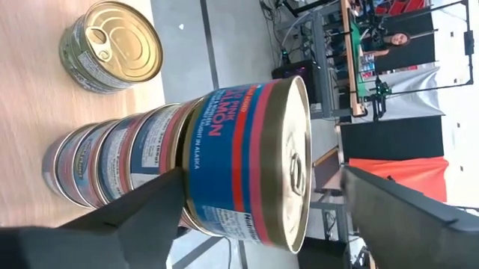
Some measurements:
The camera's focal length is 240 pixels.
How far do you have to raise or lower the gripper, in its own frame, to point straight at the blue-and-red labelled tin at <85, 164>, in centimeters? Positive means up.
-2.6
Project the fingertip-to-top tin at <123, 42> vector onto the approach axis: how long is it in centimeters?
17.1
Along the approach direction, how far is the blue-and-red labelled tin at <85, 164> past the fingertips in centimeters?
6.1
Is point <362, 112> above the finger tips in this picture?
yes
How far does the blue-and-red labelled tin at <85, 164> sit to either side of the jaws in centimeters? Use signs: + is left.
12.7
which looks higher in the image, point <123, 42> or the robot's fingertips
point <123, 42>
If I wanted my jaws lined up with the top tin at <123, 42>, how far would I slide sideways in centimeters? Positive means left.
13.6
